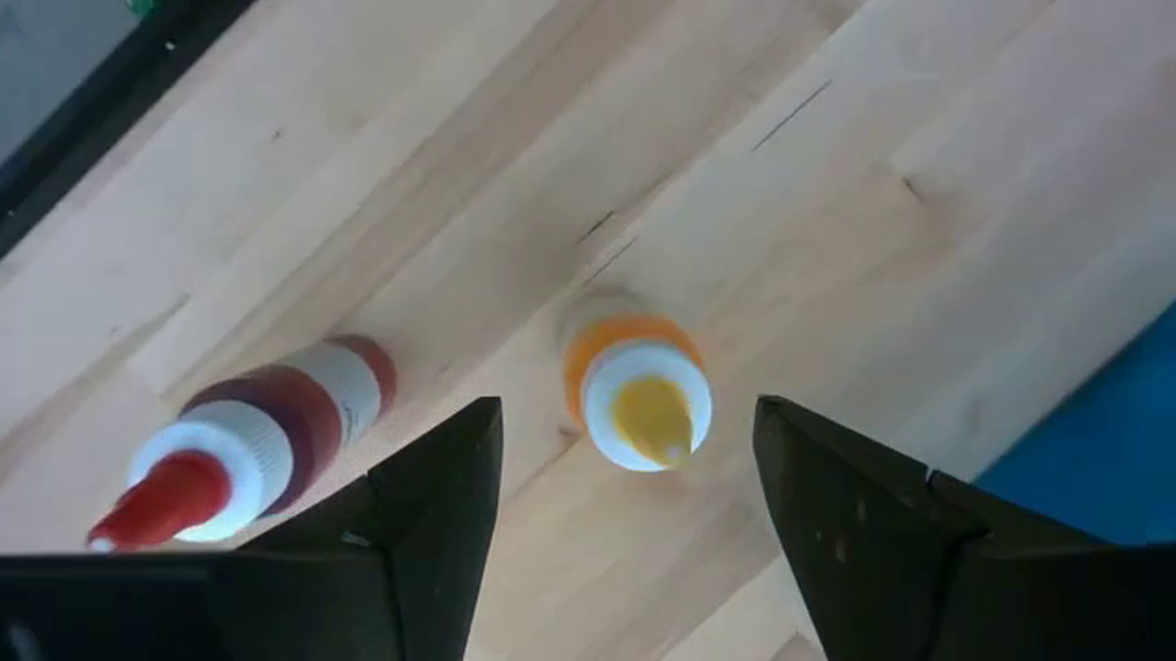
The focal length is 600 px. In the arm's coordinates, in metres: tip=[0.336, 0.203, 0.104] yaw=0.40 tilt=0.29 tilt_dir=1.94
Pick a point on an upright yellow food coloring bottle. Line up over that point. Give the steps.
Upright yellow food coloring bottle: at (633, 397)
Going straight down, the gripper lands at: (635, 418)
Offset right in the picture ≈ -0.001 m
Offset up in the picture ≈ 0.004 m
Picture right, in the arm's axes = (cos(yaw), sin(yaw)) = (cos(0.40), sin(0.40)) = (0.921, 0.389)
Picture up, in the arm's axes = (-sin(yaw), cos(yaw)) = (-0.389, 0.921)
Move = offset right * picture right + offset up * picture up = -0.001 * (0.921, 0.389) + 0.004 * (-0.389, 0.921) = (-0.002, 0.003) m
Goal = tip + move = (0.336, 0.203) + (-0.002, 0.003) = (0.334, 0.206) m
Distance to move = sqrt((-0.002)^2 + 0.003^2) = 0.004 m
Already lined up (within 0.02 m)? 0.004 < 0.02, so yes
